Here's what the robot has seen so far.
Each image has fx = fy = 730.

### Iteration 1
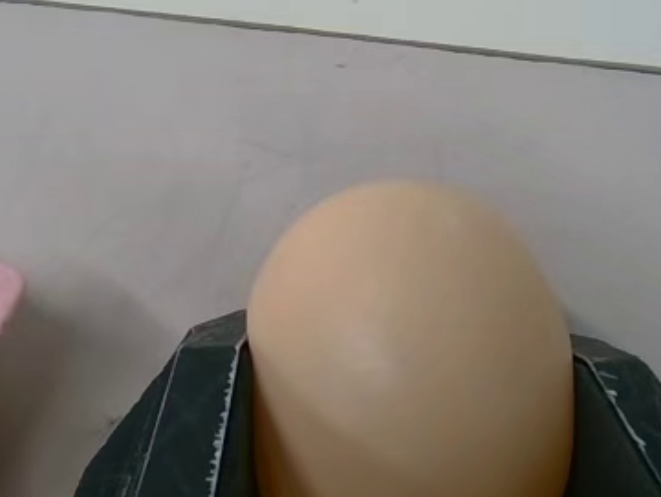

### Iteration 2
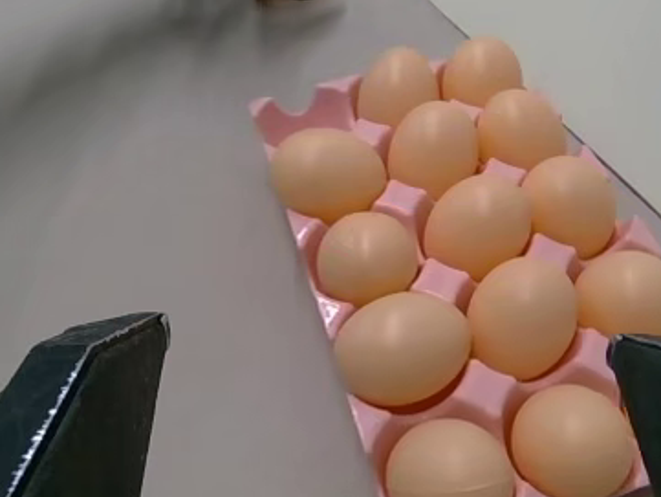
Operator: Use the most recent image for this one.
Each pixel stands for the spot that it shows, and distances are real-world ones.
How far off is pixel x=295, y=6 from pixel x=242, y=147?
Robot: 5.3 in
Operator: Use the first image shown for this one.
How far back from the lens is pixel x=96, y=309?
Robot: 4.4 in
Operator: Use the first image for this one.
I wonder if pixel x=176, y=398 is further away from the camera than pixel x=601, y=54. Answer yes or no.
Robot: no
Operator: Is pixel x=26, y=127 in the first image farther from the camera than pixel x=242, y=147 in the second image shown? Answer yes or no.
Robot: no
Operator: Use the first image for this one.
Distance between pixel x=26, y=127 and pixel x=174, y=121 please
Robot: 1.0 in
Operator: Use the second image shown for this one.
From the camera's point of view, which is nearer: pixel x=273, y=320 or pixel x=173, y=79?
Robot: pixel x=273, y=320
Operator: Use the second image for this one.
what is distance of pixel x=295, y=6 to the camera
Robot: 18.6 in
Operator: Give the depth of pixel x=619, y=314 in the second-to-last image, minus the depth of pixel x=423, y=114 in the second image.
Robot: -8.6 in
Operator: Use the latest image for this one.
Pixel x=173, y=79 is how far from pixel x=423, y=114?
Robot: 6.7 in
